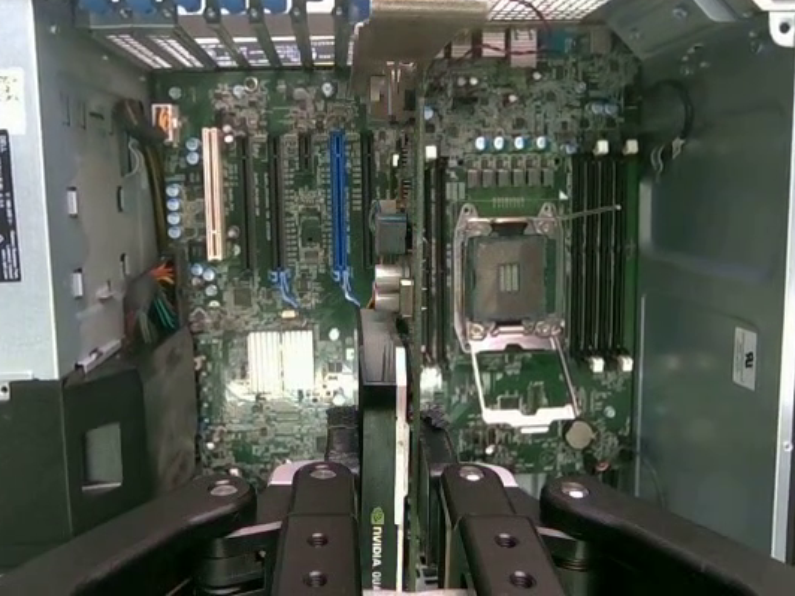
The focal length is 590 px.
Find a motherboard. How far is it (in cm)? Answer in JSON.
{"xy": [295, 185], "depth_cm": 39.3}
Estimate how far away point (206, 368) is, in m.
0.401
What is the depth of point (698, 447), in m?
0.339
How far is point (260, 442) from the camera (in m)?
0.408
